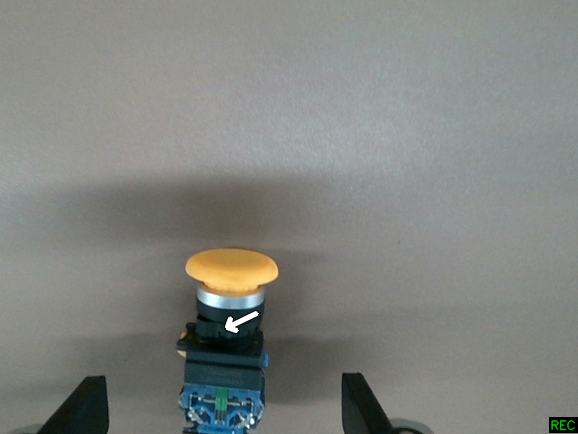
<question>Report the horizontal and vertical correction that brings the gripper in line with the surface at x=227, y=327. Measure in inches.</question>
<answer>0.1 to the right; 0.8 up</answer>
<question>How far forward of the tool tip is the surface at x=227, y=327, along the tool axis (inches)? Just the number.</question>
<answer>0.3</answer>
